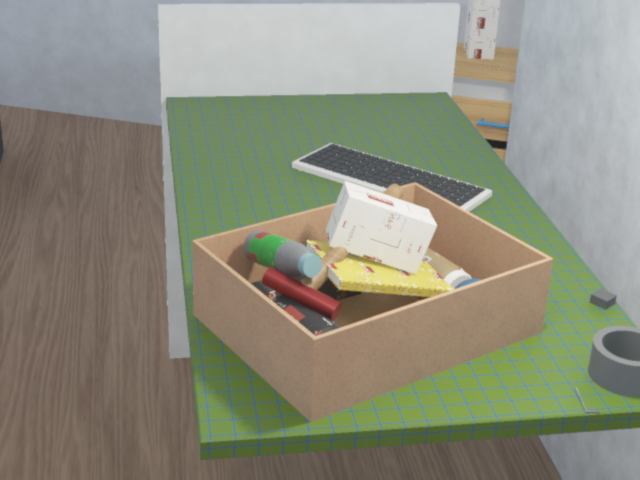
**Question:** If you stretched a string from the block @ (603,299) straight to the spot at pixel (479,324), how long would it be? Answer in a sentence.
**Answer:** The 3D distance between the block @ (603,299) and the spot at pixel (479,324) comes to 0.9 ft.

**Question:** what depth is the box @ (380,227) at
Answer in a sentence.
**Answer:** The estimated depth of the box @ (380,227) from the camera is 4.8 ft.

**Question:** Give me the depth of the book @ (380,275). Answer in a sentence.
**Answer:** From the lens, the book @ (380,275) is about 4.7 ft away.

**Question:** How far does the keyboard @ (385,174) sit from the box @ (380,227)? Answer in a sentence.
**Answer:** Going straight from the box @ (380,227) to the keyboard @ (385,174) covers 1.7 ft.

